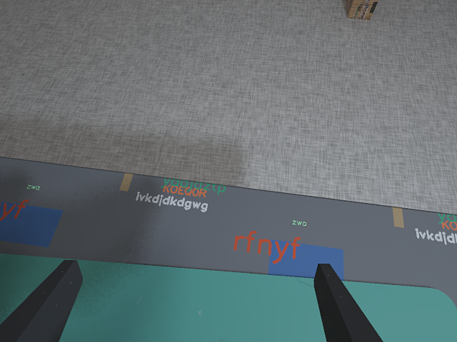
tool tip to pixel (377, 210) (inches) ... 7.7
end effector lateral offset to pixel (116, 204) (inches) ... left by 3.4
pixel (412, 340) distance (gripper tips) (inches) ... 7.3
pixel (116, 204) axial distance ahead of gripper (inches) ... 5.0
